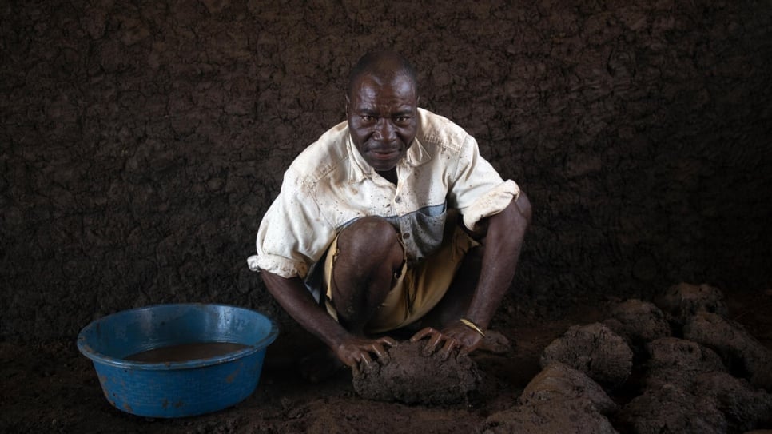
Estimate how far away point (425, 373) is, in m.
2.088
